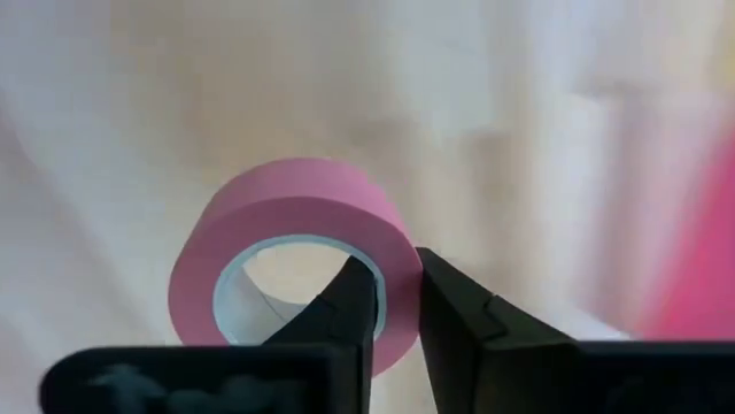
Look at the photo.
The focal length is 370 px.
* **nearest to cam (pixel (555,308)|pixel (369,312)):** Pixel (369,312)
* **pixel (404,286) observed depth:** 9 cm
* **Distance (pixel (31,378), pixel (63,128)):** 11 cm
* **camera-to-pixel (215,39) distance:** 13 cm
* **pixel (63,128) observed depth:** 12 cm
* **distance camera to pixel (36,188):** 13 cm
